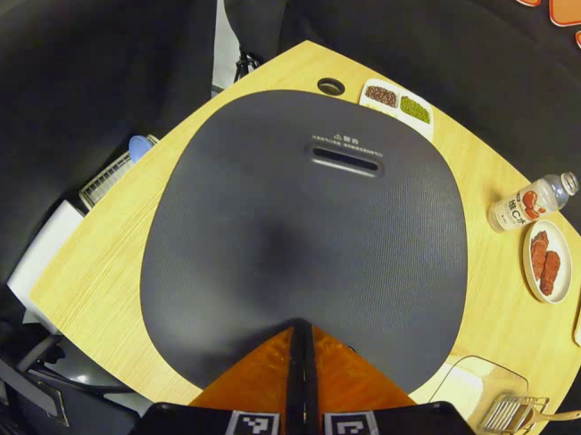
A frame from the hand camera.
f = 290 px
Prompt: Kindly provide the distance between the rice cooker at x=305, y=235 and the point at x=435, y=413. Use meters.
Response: 0.119

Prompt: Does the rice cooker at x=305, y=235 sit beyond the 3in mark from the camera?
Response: Yes

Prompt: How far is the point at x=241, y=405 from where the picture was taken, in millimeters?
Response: 74

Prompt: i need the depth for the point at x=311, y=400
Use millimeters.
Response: 77

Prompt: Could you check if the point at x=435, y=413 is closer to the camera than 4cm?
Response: No

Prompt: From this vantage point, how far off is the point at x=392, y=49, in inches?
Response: 21.7

